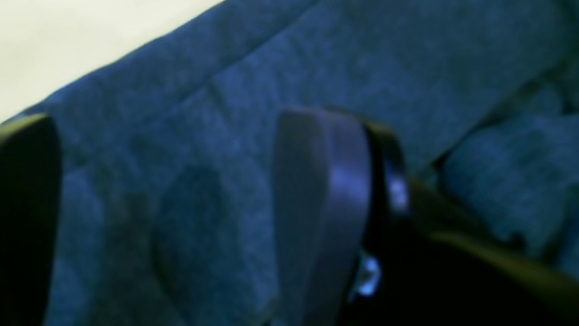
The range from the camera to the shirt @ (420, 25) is 0.20 metres.
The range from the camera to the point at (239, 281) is 0.16 metres.
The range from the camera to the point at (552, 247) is 0.19 metres.
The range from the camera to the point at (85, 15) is 0.15 metres.
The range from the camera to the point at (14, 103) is 0.14 metres.
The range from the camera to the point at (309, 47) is 0.18 metres.
